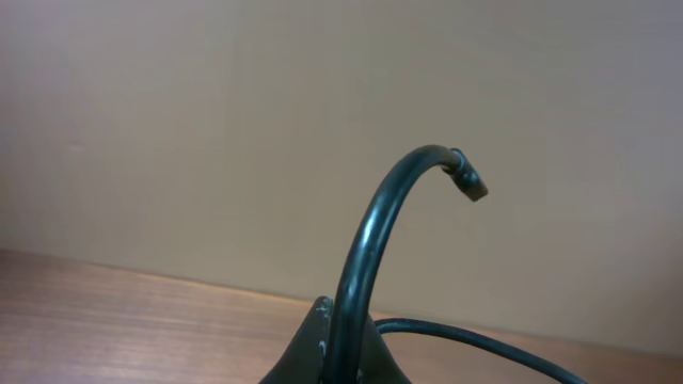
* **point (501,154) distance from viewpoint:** 0.534 m
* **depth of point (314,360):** 0.063 m
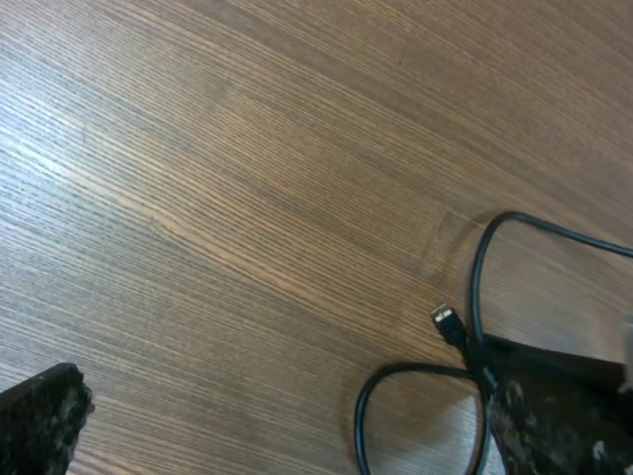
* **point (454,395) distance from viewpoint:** 0.290 m
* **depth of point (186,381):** 0.239 m
